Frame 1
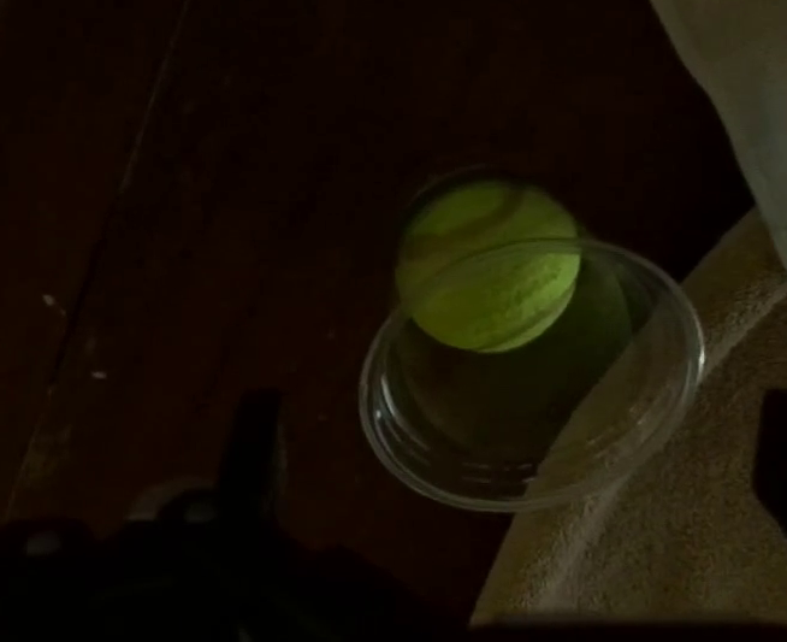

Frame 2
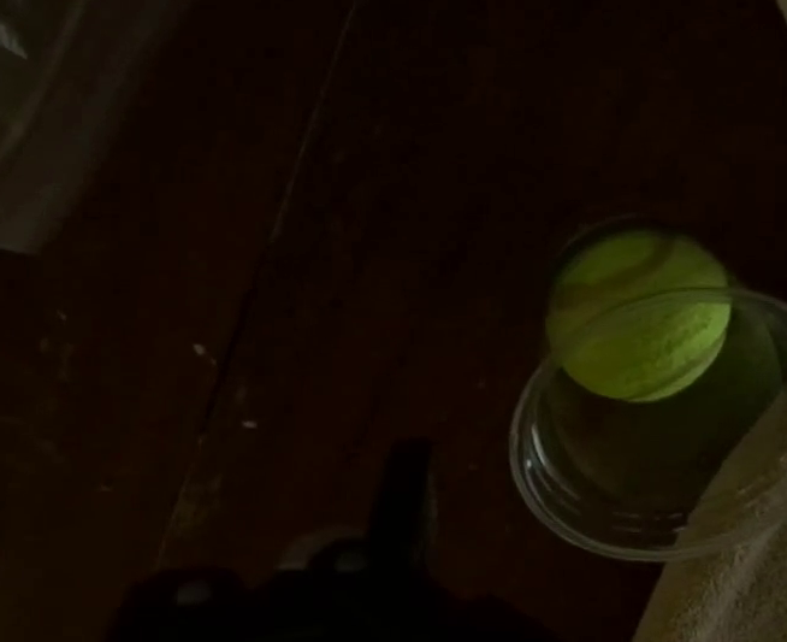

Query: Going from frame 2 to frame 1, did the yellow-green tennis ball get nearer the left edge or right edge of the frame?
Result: left edge
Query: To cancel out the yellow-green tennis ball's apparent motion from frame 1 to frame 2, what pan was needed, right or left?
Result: right
